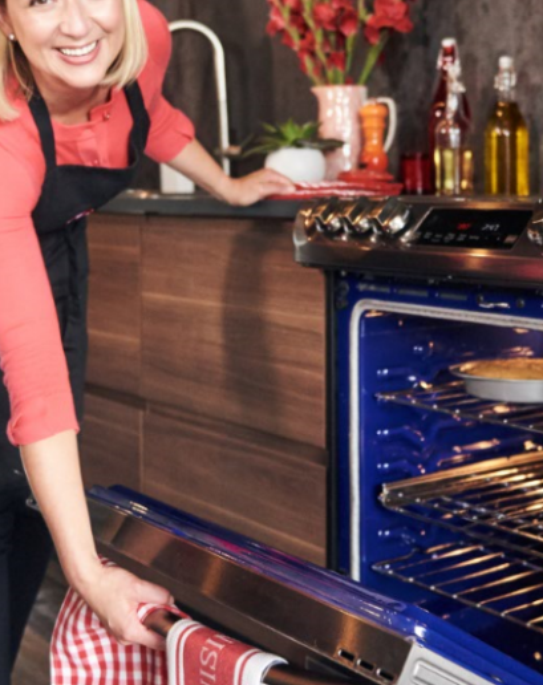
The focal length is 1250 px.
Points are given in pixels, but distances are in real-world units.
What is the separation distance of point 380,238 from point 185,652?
856 mm

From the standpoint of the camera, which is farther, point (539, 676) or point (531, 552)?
point (531, 552)

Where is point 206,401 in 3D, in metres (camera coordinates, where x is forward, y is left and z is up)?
(2.64, 0.14, -0.12)

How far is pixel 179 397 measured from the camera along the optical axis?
2.74 metres

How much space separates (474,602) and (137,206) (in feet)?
4.13

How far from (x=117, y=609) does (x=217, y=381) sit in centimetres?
120

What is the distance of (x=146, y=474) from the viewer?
2.90m

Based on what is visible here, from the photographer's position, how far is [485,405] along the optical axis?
2.17m

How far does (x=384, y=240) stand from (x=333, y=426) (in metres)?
0.40

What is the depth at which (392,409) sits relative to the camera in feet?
7.18

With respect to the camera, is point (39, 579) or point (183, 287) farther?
point (183, 287)

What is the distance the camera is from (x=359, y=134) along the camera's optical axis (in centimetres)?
272

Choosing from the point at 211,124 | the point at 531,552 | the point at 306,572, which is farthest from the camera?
the point at 211,124

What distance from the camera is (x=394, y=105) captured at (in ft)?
9.03

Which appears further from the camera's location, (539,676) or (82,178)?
(82,178)

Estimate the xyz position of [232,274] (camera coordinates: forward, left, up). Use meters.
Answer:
(2.51, 0.08, 0.14)

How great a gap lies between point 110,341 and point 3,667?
1.21m

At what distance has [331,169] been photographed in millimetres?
2704

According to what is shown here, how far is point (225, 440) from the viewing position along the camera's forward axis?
2584 mm

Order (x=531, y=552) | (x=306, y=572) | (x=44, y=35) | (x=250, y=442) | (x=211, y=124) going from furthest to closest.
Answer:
(x=211, y=124) > (x=250, y=442) > (x=531, y=552) > (x=44, y=35) > (x=306, y=572)

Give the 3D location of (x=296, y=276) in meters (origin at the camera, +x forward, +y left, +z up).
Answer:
(2.30, -0.05, 0.12)

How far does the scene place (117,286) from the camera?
2956 millimetres

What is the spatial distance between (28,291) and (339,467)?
0.81m
